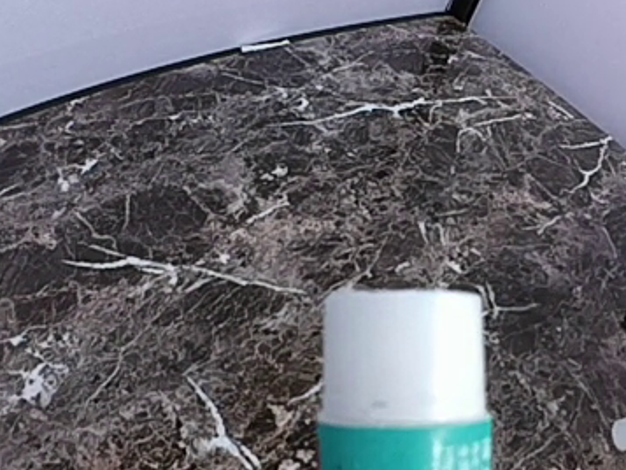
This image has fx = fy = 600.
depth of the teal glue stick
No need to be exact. By my estimate, the teal glue stick is 71 millimetres from the camera.
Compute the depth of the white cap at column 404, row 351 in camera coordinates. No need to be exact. The depth of the white cap at column 404, row 351 is 73 millimetres.
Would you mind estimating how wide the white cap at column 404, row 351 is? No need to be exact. Measured across, the white cap at column 404, row 351 comes to 21 millimetres.
